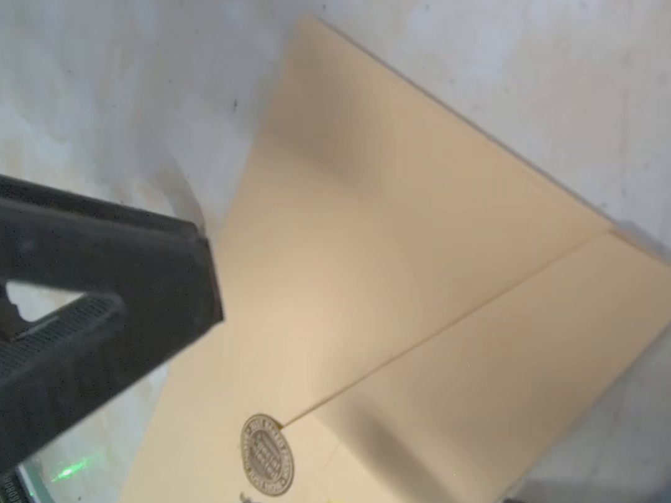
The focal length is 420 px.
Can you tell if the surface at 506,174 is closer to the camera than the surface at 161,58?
Yes.
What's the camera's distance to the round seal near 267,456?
Approximately 13.5 centimetres.
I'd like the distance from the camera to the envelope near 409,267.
Approximately 10.0 centimetres.
